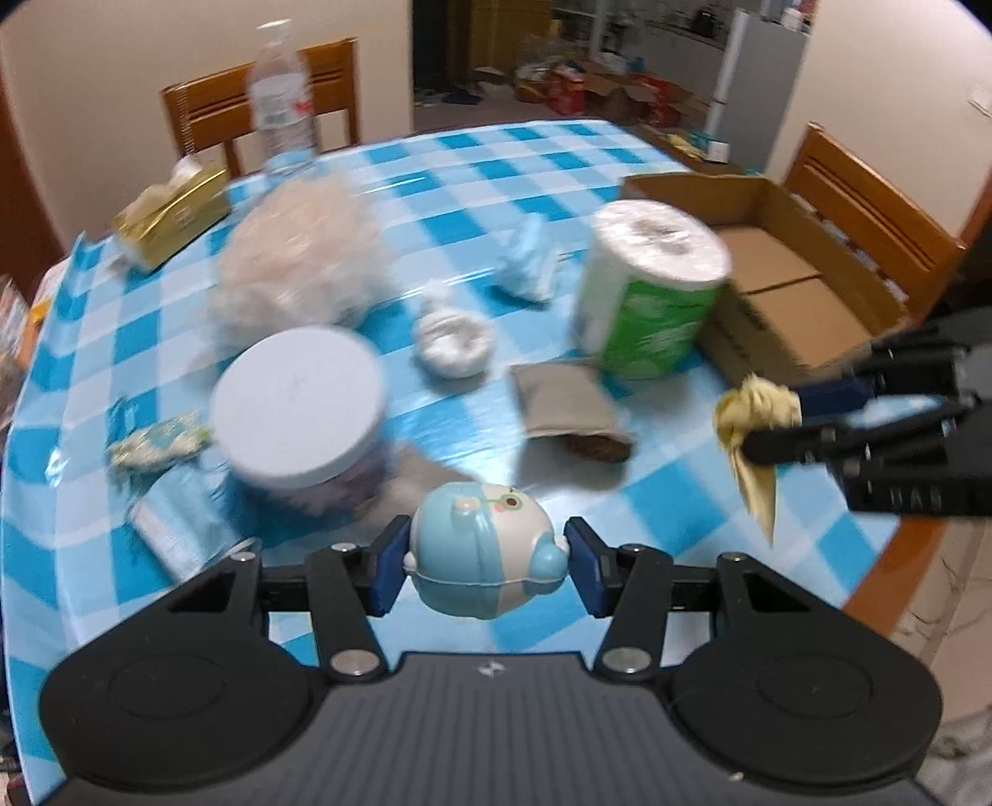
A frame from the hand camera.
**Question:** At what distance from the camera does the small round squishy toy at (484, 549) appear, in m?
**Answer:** 0.124 m

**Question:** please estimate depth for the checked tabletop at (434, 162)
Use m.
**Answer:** 0.542 m

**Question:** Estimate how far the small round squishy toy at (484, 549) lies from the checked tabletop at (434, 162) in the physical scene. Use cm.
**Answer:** 56.5 cm

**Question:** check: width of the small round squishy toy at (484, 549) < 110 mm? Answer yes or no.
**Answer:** yes

